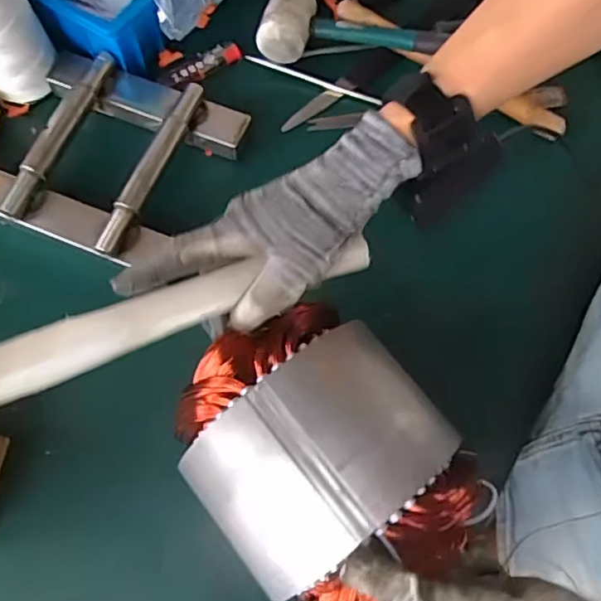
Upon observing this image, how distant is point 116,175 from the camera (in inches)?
20.99

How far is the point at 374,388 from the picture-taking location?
364 millimetres

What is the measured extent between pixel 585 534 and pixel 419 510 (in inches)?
7.44

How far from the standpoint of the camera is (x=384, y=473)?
33.5cm

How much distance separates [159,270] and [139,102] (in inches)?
11.13

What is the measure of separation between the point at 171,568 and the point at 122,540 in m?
0.04

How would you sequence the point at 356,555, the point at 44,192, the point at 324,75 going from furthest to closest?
the point at 324,75
the point at 44,192
the point at 356,555

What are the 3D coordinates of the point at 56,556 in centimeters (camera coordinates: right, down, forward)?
(-18.3, 19.2, 45.7)

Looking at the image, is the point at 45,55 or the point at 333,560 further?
the point at 45,55

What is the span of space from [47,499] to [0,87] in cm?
37.2

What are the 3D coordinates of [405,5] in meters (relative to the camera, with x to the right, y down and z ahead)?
(0.110, -0.309, 0.618)

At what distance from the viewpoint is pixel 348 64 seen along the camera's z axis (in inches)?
23.44

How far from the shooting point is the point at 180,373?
1.602ft

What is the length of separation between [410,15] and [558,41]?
337mm

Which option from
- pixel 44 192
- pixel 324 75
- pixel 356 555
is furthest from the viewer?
pixel 324 75

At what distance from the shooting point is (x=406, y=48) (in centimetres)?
56.6

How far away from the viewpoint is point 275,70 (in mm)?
582

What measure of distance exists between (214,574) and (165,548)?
42 mm

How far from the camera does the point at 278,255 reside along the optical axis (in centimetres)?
33.9

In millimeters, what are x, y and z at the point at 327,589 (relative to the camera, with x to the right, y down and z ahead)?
(15, 160, 338)

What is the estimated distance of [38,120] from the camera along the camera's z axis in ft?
1.86

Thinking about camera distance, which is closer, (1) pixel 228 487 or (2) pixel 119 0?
(1) pixel 228 487

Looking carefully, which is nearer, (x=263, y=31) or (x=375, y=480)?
(x=375, y=480)
